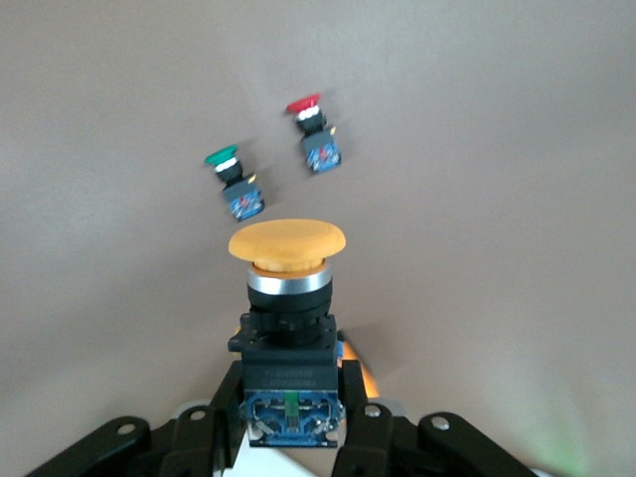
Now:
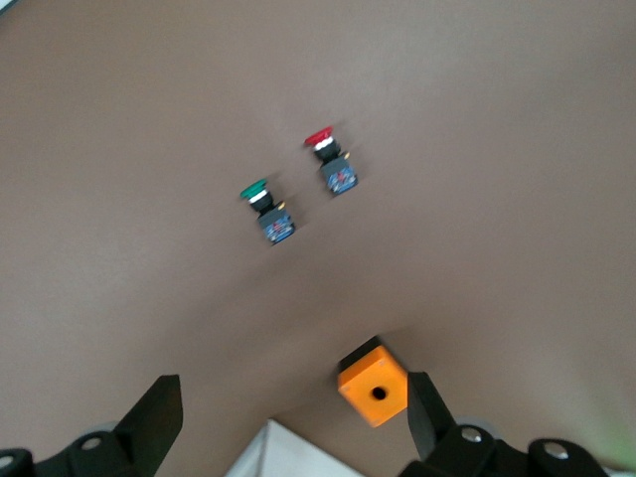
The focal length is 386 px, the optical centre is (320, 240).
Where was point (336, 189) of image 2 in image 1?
[316, 167]
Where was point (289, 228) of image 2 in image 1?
[258, 204]
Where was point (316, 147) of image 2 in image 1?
[299, 116]
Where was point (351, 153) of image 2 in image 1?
[337, 128]
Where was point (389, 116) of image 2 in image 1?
[384, 92]
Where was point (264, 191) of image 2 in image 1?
[234, 159]
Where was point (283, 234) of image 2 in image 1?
[250, 211]
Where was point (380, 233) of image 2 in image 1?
[358, 221]
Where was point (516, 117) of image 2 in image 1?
[520, 113]
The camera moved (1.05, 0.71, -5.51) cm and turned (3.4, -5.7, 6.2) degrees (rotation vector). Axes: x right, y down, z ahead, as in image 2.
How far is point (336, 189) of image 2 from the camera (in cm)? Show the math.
In image 1: (316, 167)
Lens distortion: small
With the camera's turn undone = (316, 167) rotated by (-3.4, 5.7, -6.2) degrees = (348, 189)
Disparity in x = 348 - 336 = 12 px
Pixels from centre = 348 - 320 = 28 px
Depth = (focal length * move right - pixels from centre * move ahead) / disparity = (386 * 1.05 - 28 * (-5.51)) / 12 = (405.3 - (-154.28)) / 12 = 559.58 / 12 = 46.6 cm
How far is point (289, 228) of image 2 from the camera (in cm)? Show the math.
In image 1: (258, 204)
Lens distortion: small
With the camera's turn undone = (258, 204) rotated by (-3.4, 5.7, -6.2) degrees = (295, 232)
Disparity in x = 295 - 289 = 6 px, too small to triangulate
Depth: about 49.2 cm
